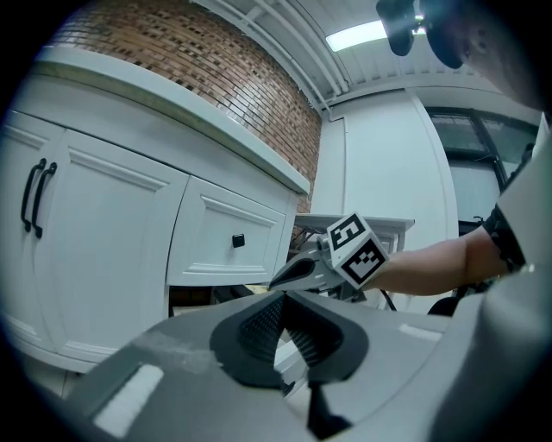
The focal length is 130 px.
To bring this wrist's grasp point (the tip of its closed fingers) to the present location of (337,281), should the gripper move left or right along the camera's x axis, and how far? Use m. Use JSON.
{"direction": "right", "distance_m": 0.082}

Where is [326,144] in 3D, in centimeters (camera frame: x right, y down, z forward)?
(60.0, -96.7, 141.4)

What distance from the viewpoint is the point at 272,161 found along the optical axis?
0.320 meters

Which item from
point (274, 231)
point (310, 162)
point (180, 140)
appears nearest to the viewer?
point (180, 140)

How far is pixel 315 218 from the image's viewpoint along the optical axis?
0.642 meters

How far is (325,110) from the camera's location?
60.27 inches

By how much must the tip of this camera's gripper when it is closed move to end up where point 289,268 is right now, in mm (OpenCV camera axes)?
(13, 32, 122)

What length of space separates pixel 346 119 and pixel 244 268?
198.6 cm

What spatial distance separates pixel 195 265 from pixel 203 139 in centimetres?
26.6

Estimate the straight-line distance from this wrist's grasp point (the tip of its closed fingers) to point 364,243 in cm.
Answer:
10.4

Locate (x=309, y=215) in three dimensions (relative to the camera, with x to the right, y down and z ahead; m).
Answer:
(0.157, -0.037, 0.640)

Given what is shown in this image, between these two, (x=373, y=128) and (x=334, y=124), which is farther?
(x=334, y=124)

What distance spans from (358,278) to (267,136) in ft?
3.515

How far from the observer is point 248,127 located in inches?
30.75

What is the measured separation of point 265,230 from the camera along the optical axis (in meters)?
0.364

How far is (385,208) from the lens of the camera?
0.916 metres

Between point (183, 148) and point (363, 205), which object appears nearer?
point (183, 148)

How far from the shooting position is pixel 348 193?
1145 mm

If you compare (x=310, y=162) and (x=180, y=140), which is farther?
(x=310, y=162)

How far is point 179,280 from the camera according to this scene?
0.214m

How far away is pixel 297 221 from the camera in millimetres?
734

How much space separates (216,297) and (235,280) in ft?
1.411

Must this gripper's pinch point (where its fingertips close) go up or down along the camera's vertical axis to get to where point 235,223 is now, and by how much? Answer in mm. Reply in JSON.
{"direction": "up", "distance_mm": 52}

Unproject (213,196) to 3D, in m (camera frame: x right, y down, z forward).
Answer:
(-0.135, -0.056, 0.255)

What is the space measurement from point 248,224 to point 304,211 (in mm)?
1032

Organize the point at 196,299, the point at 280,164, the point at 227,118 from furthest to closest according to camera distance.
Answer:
1. the point at 196,299
2. the point at 280,164
3. the point at 227,118

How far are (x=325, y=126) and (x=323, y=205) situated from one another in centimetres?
116.6
